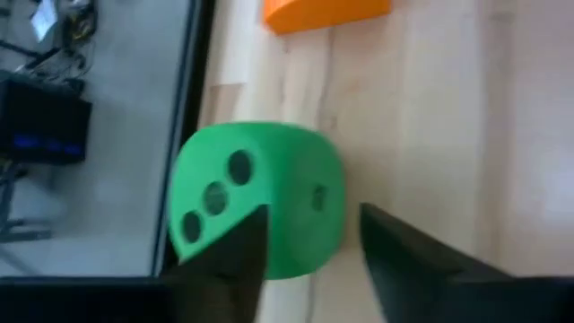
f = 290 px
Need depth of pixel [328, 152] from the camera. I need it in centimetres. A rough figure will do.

15

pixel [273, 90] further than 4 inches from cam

Yes.

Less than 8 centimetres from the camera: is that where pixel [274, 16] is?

No.

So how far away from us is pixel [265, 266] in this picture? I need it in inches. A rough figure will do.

4

